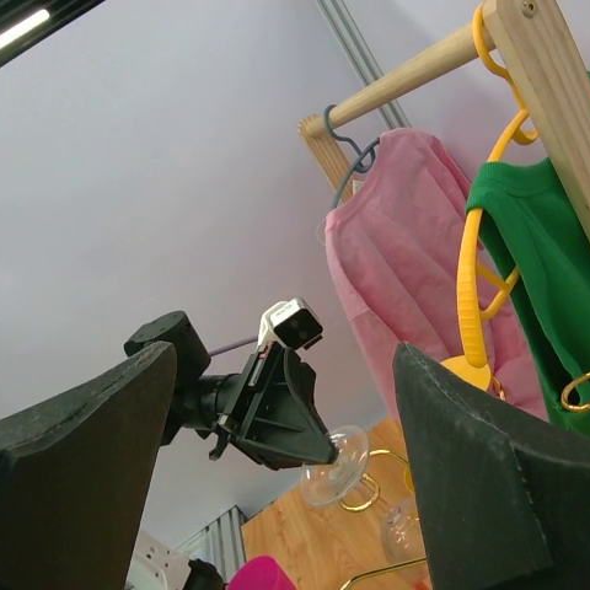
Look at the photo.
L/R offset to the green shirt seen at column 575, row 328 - 22.8 centimetres right
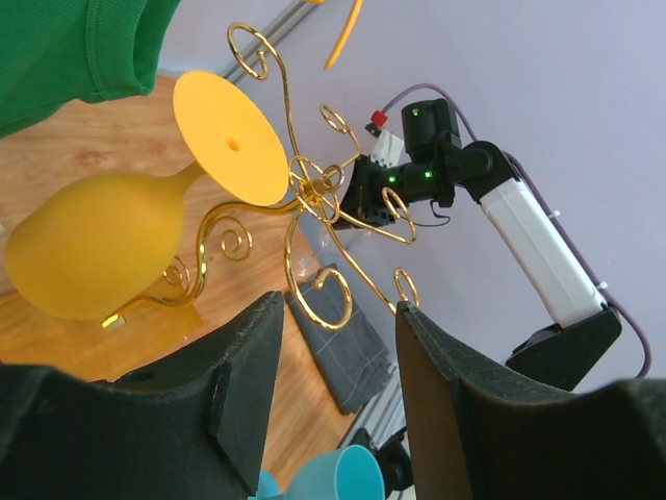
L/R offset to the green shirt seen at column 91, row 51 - 13.9 centimetres left
